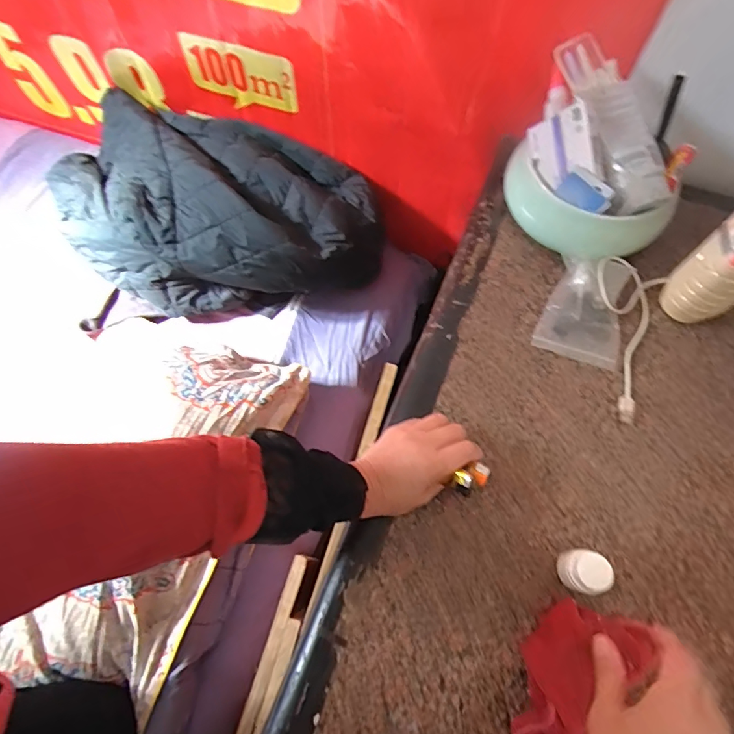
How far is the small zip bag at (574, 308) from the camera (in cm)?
55.2
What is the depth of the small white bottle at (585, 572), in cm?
42.6
